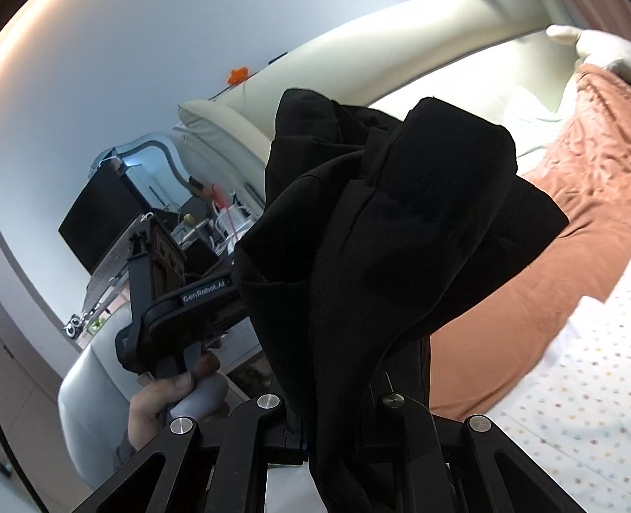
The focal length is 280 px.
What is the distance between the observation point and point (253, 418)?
0.072 metres

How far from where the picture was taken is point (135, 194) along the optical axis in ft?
2.311

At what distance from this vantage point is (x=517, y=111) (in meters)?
0.636

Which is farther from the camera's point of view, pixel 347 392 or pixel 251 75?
pixel 251 75

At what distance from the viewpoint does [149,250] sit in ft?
0.730

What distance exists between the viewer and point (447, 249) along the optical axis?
0.060m

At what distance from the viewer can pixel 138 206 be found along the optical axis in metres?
0.708

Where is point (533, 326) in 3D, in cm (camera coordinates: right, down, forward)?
(33.6, 10.3, 33.4)

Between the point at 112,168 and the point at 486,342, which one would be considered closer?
the point at 486,342

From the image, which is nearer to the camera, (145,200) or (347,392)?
(347,392)

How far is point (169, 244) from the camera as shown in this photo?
24.5 cm

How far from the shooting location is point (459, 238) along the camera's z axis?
59 millimetres

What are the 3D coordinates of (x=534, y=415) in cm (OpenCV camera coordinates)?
(27.0, 19.2, 23.2)

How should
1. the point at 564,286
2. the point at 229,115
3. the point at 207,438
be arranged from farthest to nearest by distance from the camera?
1. the point at 229,115
2. the point at 564,286
3. the point at 207,438

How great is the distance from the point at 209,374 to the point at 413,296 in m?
0.204

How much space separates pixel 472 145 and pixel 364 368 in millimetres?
61

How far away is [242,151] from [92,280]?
1.826 ft

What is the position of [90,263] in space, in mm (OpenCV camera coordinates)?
(-702, 9, 683)

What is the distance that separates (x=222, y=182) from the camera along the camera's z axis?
67.0 cm

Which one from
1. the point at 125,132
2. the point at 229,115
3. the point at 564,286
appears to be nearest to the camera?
the point at 564,286

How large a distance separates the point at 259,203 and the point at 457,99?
0.649m

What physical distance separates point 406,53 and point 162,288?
883mm

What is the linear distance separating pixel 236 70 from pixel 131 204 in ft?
1.672
